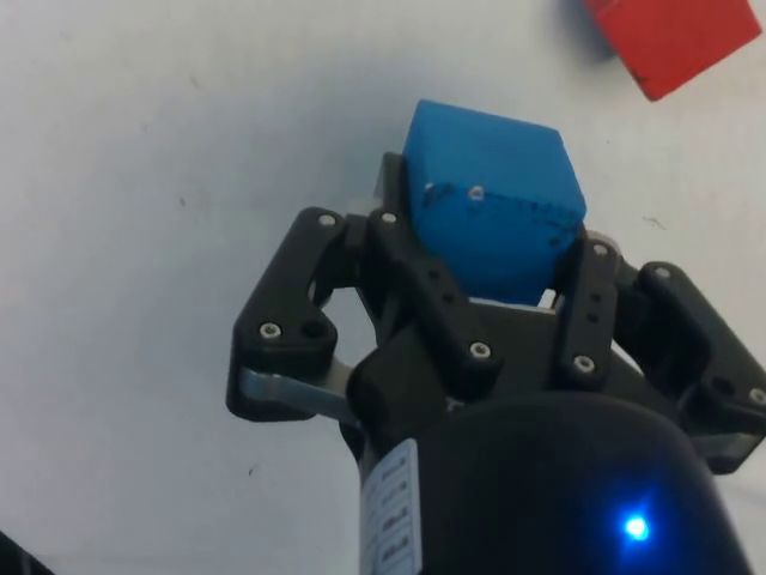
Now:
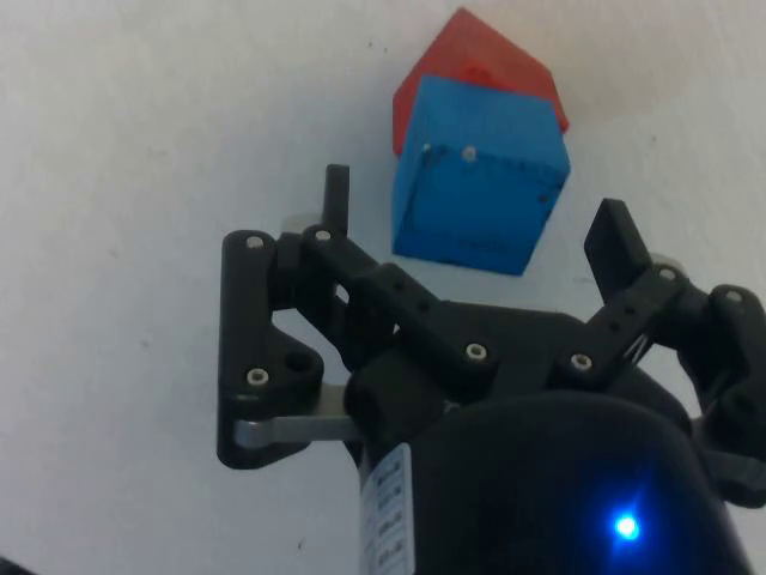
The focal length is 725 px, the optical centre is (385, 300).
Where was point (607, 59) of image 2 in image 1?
out of view
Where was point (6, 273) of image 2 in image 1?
[55, 77]
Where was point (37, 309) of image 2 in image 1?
[74, 131]
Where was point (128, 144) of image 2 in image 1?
out of view
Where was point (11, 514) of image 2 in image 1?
out of view
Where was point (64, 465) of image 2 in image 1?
[21, 333]
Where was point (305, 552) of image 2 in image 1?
[254, 477]
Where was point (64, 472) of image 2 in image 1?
[18, 342]
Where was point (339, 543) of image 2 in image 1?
[294, 470]
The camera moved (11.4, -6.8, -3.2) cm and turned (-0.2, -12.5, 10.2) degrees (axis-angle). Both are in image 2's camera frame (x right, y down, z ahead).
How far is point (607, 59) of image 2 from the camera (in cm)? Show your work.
In image 1: out of view, so can't triangulate
Depth ≈ 31.3 cm
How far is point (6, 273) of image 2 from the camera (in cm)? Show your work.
In image 1: (55, 77)
Lens distortion: small
Without the rotation = (55, 77) rotated by (0.2, 12.5, -10.2) degrees = (199, 135)
Shift in x = 199 - 6 = 193 px
Pixels from centre = 199 - 385 = -186 px
Depth = (focal length · move right - pixels from centre · move ahead) / shift = (725 · 11.4 - (-186) · (-3.2)) / 193 = (8265 - 595.2) / 193 = 7669.8 / 193 = 39.7 cm
